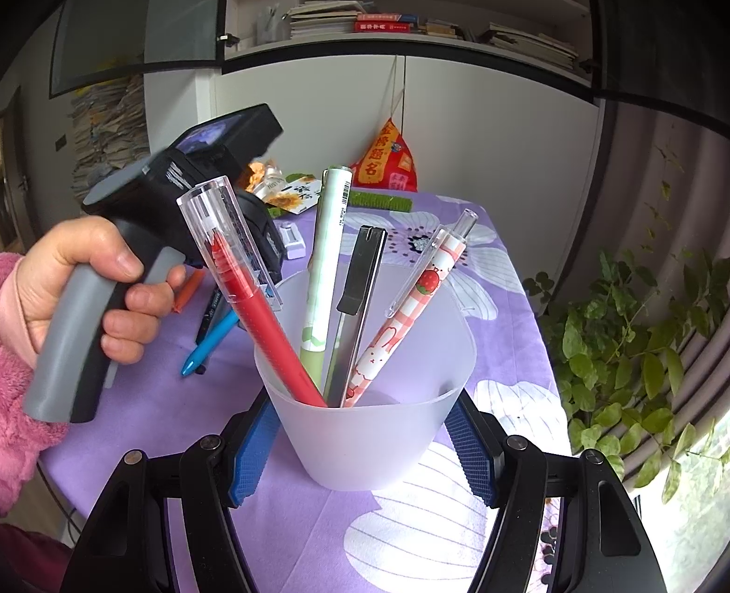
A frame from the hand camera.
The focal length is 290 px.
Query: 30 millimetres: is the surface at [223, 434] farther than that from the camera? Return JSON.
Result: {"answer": true}
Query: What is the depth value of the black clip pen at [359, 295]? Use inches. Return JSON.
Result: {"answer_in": 4.1}
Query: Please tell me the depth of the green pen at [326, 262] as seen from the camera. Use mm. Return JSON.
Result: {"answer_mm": 101}
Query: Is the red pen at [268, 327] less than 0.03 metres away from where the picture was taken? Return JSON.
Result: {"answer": false}
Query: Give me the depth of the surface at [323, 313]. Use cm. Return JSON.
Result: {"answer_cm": 10.4}
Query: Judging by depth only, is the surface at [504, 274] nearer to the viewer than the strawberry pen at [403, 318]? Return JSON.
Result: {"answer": false}
